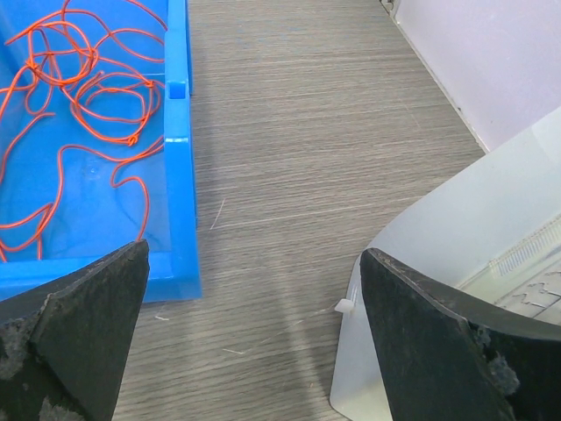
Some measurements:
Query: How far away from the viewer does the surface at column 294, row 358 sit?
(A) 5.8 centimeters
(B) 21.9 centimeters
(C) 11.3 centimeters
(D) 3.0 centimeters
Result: B
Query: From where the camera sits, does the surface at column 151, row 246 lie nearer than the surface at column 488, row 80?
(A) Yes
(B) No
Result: A
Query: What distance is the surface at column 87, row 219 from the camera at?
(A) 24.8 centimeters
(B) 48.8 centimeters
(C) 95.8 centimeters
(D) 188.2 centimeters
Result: A
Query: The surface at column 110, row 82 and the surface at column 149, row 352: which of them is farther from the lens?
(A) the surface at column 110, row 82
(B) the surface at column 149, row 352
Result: A
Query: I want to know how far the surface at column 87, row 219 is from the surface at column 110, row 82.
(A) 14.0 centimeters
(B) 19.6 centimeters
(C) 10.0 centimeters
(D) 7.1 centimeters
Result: A
